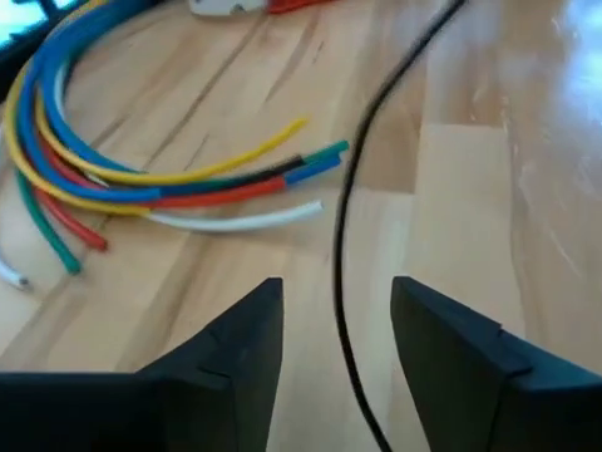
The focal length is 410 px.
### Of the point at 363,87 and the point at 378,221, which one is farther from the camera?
the point at 363,87

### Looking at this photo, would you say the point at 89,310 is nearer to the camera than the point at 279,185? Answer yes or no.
yes

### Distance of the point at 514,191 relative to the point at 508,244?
3.0 centimeters

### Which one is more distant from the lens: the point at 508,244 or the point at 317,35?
the point at 317,35

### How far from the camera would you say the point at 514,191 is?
16.9 centimeters

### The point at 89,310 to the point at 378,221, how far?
11.6 centimeters

